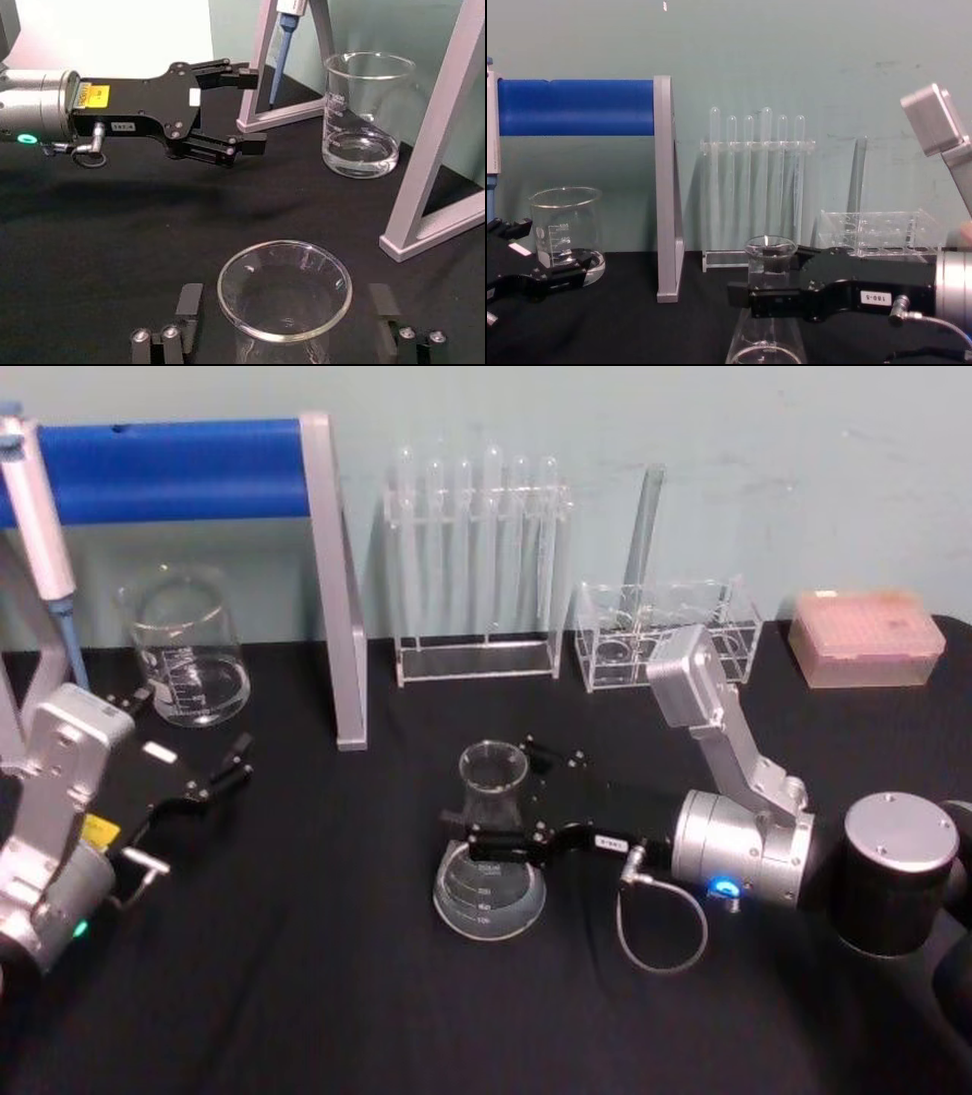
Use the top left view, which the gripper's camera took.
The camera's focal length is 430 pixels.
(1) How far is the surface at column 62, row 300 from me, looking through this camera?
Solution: I'd say 34.0 centimeters.
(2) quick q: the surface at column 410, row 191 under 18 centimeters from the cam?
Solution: no
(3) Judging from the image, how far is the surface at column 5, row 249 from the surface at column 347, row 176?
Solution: That's roughly 34.2 centimeters.
